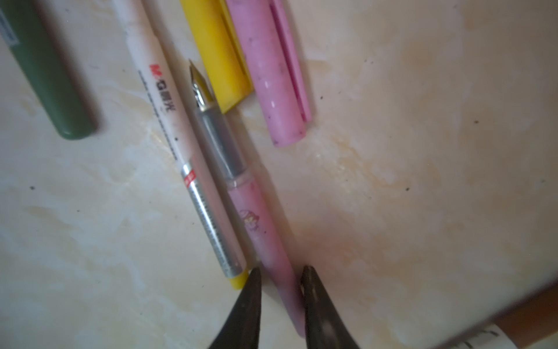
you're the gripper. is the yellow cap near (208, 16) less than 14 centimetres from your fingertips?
yes

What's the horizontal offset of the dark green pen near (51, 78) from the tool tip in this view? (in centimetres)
Just about 8.1 centimetres left.

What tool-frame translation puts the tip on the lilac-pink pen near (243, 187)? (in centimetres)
The lilac-pink pen near (243, 187) is 1.4 centimetres left, 4.5 centimetres up and 0.5 centimetres forward.

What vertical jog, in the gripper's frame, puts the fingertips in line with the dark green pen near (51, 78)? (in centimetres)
A correction of 8.2 centimetres up.

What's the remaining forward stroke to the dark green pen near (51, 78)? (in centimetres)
Around 1.4 centimetres to go.

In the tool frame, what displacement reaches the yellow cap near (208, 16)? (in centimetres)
The hand-frame displacement from the fingertips to the yellow cap near (208, 16) is 2.2 centimetres left, 9.9 centimetres up and 1.4 centimetres forward.

